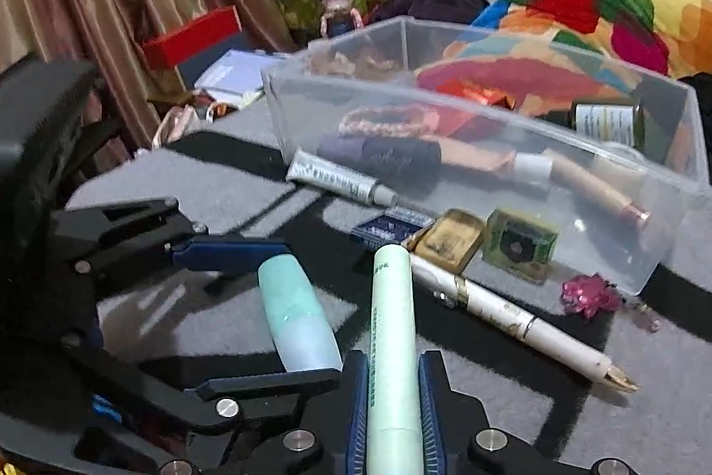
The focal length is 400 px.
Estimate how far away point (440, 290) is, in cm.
18.1
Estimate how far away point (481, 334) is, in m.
0.168
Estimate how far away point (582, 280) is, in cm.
17.7
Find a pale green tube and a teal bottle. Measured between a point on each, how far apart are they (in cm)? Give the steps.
Pale green tube: at (392, 327), depth ≈ 12.4 cm
Teal bottle: at (296, 308), depth ≈ 16.8 cm
Difference in the image plane ≈ 4.1 cm
Depth difference = 16.8 - 12.4 = 4.4 cm
Straight-line distance = sqrt(difference in the image plane^2 + depth difference^2) = sqrt(4.1^2 + 4.4^2) = 6.0 cm
